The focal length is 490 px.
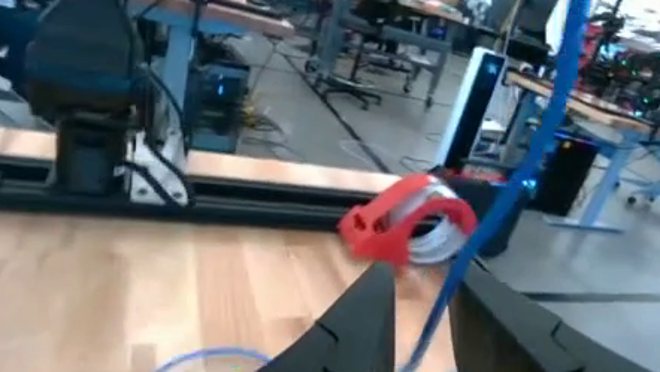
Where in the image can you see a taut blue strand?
(562, 79)

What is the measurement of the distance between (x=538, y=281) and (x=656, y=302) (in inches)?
27.67

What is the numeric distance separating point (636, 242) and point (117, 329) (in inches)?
141.77

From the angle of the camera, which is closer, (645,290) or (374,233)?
(374,233)

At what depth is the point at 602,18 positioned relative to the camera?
140.55 inches

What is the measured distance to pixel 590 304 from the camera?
2.214 m

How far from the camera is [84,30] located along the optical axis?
0.396 m

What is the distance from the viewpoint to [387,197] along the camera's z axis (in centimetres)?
50.0

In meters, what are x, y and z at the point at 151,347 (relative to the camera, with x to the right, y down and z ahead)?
(-0.120, 0.109, 0.331)

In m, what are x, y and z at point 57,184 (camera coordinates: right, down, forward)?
(-0.245, -0.001, 0.455)

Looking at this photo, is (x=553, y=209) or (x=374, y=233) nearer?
(x=374, y=233)

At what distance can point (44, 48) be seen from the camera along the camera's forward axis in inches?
15.31

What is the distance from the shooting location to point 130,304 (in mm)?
366

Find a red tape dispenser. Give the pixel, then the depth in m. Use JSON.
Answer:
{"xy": [409, 220], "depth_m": 0.480}

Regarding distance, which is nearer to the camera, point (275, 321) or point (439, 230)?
point (275, 321)

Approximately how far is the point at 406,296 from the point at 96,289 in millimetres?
263

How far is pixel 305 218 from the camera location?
529mm

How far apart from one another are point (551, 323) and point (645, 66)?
13.125ft

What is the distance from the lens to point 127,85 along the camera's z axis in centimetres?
41.0
